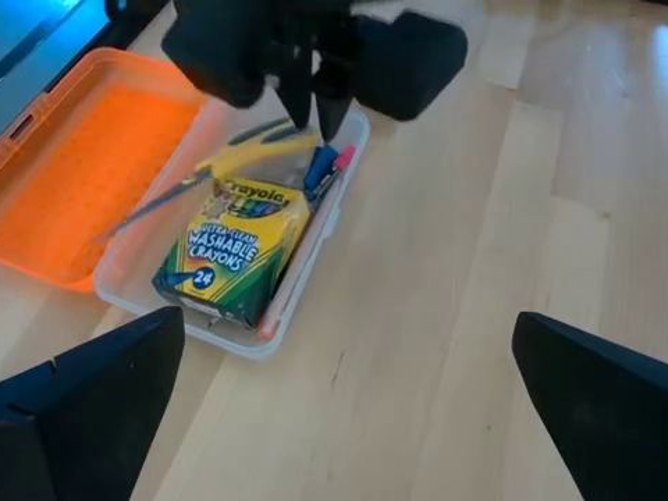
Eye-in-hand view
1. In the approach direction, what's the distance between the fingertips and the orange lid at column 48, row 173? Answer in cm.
28.7 cm in the pointing direction.
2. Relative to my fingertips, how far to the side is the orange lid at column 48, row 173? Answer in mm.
Best guess: 235 mm to the left.
